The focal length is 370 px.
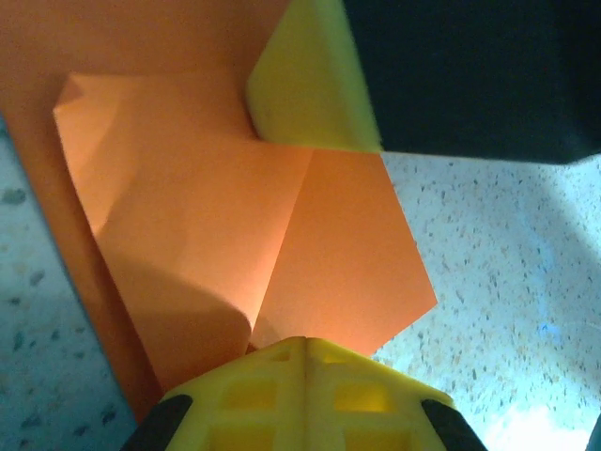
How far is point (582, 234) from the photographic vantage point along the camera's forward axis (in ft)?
0.72

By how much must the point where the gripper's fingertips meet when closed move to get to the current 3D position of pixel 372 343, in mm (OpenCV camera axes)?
(21, 2, 20)

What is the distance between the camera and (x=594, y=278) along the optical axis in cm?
21.8

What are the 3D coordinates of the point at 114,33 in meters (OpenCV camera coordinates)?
(-0.043, -0.044, 0.084)

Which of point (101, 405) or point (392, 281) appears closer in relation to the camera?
point (101, 405)

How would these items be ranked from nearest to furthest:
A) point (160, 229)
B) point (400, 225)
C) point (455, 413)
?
point (455, 413) < point (160, 229) < point (400, 225)

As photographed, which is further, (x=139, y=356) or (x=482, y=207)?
(x=482, y=207)

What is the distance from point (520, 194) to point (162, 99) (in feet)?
0.57

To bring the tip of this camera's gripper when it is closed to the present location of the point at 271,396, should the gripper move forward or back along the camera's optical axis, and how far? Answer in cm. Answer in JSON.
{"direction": "back", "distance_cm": 2.1}

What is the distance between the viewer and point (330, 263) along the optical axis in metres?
0.11

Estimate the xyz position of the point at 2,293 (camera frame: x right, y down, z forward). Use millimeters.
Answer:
(-55, 13, 66)

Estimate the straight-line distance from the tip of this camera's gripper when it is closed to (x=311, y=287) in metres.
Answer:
0.02

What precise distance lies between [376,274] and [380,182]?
3.2cm

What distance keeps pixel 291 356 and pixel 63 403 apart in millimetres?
45

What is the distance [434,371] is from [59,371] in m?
0.11

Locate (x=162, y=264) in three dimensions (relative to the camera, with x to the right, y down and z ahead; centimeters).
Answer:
(-3.0, 0.9, 8.0)

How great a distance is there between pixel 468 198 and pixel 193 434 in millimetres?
140

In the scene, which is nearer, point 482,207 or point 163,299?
point 163,299

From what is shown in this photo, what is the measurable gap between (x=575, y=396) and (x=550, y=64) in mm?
200

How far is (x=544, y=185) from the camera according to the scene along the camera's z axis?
0.20 meters

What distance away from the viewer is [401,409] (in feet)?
0.20

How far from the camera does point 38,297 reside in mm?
69

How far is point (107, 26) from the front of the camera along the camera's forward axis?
0.08 meters

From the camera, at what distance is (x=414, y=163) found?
13.9cm

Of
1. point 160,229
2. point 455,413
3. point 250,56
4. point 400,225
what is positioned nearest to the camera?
point 455,413

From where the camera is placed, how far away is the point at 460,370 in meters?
0.14

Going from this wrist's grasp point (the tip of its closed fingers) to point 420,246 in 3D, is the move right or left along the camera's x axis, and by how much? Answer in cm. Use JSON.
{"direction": "right", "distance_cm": 4.2}
